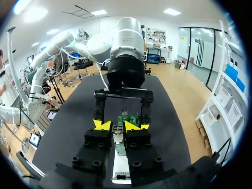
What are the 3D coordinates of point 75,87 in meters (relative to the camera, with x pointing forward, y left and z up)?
(2.167, 1.338, 0.135)

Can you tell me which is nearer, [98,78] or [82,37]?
[98,78]

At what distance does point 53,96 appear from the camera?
5.947ft

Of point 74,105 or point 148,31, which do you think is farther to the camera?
point 148,31

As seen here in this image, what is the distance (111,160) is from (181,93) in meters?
2.06

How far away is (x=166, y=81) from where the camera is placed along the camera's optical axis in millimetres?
2065

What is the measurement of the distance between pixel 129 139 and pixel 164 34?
15.317 feet

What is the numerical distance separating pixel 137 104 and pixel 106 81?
0.33 metres

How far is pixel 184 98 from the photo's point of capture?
1.46 m

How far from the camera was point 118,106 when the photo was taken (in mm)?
431

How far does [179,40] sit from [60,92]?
18.990 feet

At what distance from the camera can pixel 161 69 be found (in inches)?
112.40

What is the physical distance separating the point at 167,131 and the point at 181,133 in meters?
0.07

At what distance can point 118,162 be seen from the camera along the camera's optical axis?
0.658 feet

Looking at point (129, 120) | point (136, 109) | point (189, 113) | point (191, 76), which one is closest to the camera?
point (129, 120)

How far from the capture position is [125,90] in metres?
0.16

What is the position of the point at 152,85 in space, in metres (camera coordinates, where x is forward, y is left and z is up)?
(0.580, -0.233, 0.046)

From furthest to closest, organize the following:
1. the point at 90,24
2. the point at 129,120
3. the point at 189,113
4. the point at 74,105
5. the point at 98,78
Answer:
the point at 90,24
the point at 189,113
the point at 98,78
the point at 74,105
the point at 129,120

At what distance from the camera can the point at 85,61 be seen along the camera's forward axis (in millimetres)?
2128

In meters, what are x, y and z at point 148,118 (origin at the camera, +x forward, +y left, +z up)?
(0.163, -0.059, -0.057)

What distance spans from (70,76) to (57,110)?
7.787ft

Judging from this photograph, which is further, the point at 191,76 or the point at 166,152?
the point at 191,76

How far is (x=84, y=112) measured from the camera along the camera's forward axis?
15.81 inches
